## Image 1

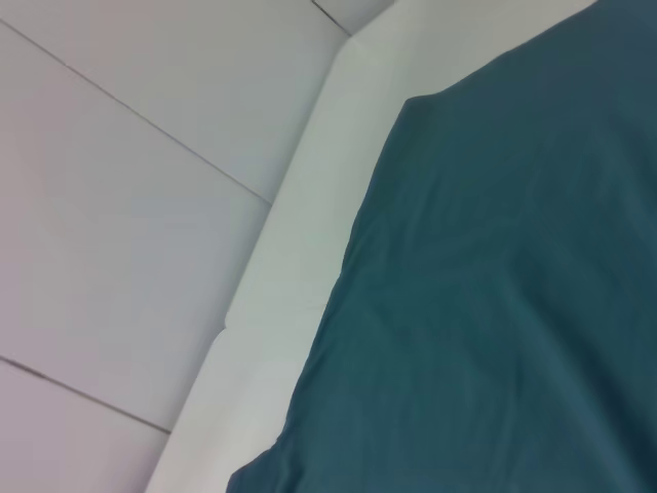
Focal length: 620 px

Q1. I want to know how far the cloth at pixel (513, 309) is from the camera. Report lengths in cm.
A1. The photo places the cloth at pixel (513, 309) at a depth of 45.1 cm.

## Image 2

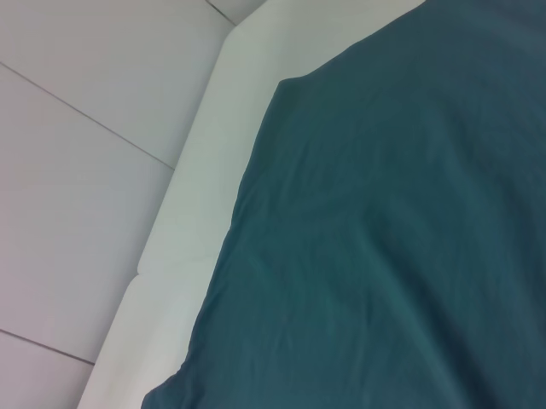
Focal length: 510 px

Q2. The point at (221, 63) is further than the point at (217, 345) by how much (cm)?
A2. Measured from the camera, the point at (221, 63) sits behind the point at (217, 345) by 49.6 cm.

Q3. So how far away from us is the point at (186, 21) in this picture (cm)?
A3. Looking through the camera, the point at (186, 21) is about 106.3 cm away.

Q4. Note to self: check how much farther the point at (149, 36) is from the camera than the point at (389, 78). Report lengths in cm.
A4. The additional distance from the camera to the point at (149, 36), beyond the point at (389, 78), is 43.1 cm.

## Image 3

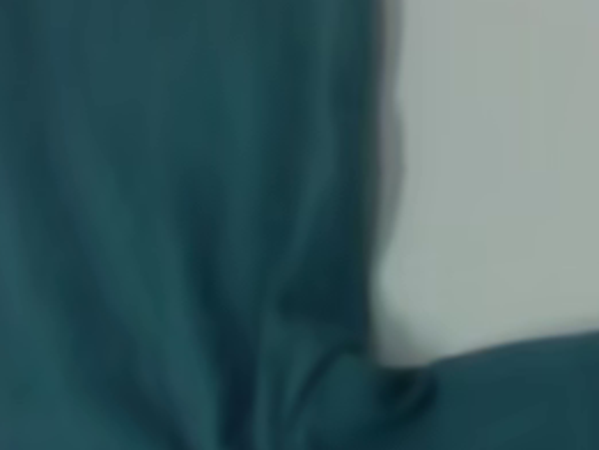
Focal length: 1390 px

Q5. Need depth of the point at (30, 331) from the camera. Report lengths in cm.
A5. The point at (30, 331) lies at roughly 32.9 cm from the camera.

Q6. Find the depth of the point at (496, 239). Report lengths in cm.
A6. In this image, the depth of the point at (496, 239) is roughly 27.1 cm.

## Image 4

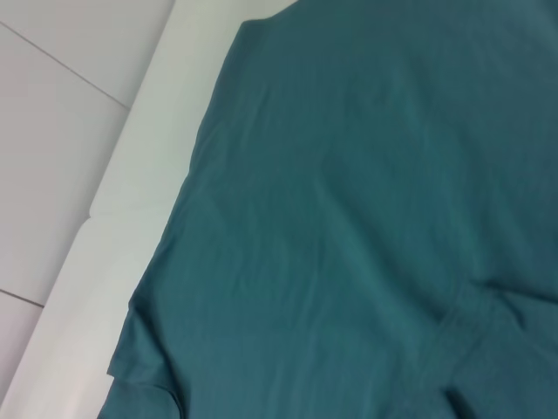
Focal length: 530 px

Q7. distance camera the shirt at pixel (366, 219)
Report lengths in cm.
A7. Along the camera's viewing axis, the shirt at pixel (366, 219) is 43.2 cm out.

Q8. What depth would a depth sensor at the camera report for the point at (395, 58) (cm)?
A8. The distance between the lens and the point at (395, 58) is 50.3 cm.

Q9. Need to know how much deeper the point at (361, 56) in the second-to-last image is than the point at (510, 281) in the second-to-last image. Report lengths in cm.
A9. The extra depth of the point at (361, 56) in the second-to-last image over the point at (510, 281) in the second-to-last image is 4.3 cm.

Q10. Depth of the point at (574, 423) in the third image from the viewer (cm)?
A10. Seen from the camera, the point at (574, 423) in the third image lies at a depth of 24.5 cm.

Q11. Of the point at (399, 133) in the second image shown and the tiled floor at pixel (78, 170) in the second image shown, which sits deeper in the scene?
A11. Depth comparison of the point at (399, 133) in the second image shown and the tiled floor at pixel (78, 170) in the second image shown: the farther is the tiled floor at pixel (78, 170) in the second image shown.

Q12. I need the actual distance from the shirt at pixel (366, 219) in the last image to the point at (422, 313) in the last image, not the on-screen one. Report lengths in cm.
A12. Between the shirt at pixel (366, 219) in the last image and the point at (422, 313) in the last image, the distance is 10.2 cm.

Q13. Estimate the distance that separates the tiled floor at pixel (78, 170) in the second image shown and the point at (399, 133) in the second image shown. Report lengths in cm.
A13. The segment joining the tiled floor at pixel (78, 170) in the second image shown and the point at (399, 133) in the second image shown has a length of 58.9 cm.

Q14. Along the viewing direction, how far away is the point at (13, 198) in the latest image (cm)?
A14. Looking through the camera, the point at (13, 198) in the latest image is about 82.9 cm away.

